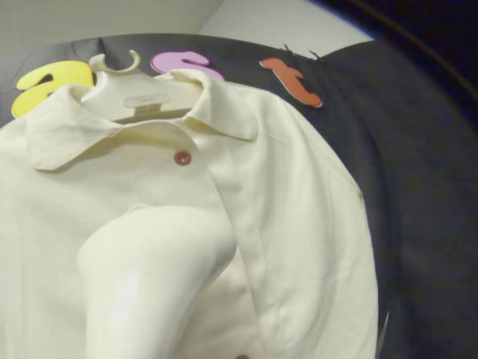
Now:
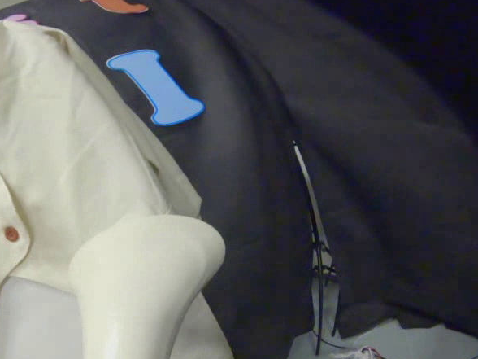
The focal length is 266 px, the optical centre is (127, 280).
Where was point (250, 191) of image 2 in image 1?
hidden
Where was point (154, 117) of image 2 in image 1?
hidden
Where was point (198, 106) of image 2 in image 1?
hidden
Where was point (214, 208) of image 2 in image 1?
hidden
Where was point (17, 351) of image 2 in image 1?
out of view
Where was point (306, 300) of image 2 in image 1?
out of view
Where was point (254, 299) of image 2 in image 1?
out of view
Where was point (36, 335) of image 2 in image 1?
out of view
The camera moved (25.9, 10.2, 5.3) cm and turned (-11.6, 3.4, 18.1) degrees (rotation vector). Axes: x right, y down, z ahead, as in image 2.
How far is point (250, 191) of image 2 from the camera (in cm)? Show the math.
In image 1: hidden, so can't triangulate
Estimated depth ≈ 56.8 cm
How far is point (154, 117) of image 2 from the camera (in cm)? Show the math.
In image 1: hidden, so can't triangulate
Estimated depth ≈ 51.4 cm
